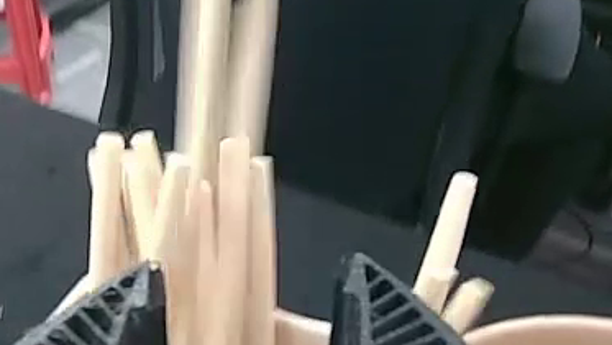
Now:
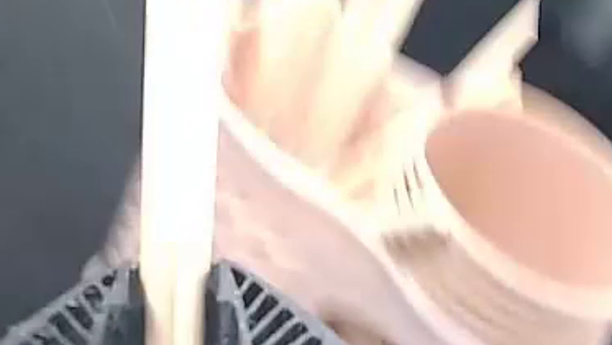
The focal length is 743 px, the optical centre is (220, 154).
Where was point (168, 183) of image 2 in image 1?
moved
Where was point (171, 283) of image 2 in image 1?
moved
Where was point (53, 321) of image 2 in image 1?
on the gripper
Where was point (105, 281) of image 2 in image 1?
on the gripper
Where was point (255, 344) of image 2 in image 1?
on the gripper
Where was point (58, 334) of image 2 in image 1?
on the gripper
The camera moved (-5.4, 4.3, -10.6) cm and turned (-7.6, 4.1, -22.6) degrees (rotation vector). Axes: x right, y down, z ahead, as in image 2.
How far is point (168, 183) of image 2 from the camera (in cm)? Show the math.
In image 1: it moved, so can't triangulate
Depth ≈ 11.9 cm
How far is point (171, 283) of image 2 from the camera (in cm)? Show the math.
In image 1: it moved, so can't triangulate
Depth ≈ 12.4 cm
